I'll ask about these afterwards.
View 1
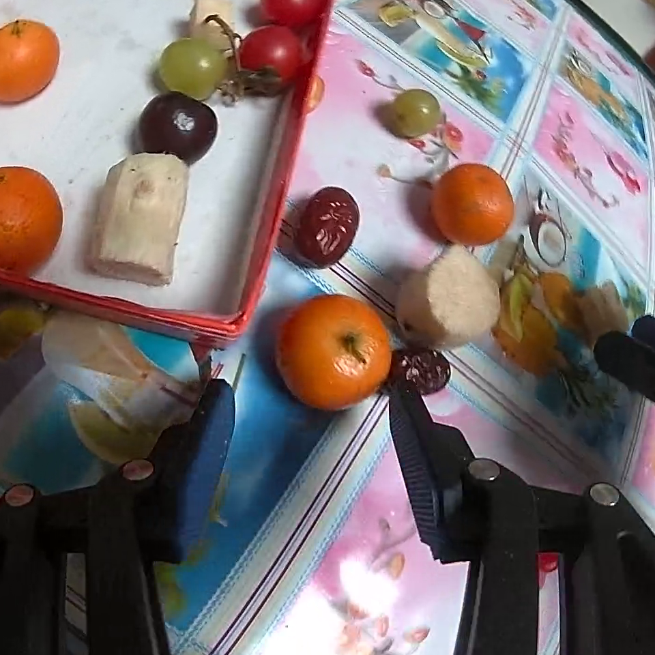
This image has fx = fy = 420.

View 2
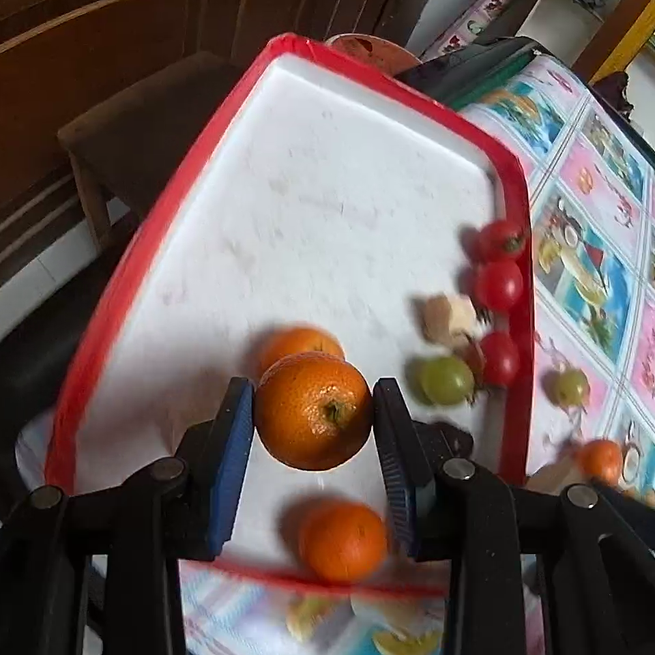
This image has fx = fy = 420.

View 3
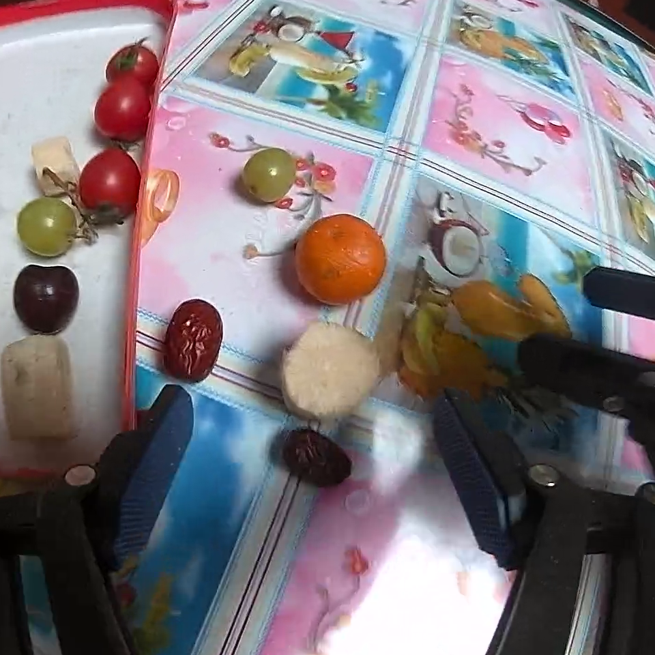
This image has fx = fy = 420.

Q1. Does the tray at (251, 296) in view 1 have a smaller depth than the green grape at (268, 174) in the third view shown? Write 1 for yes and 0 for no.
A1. 1

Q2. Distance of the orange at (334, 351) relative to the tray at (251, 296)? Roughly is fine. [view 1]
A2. ~3 centimetres.

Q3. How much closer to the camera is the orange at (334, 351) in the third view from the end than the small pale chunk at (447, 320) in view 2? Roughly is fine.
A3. 9 centimetres.

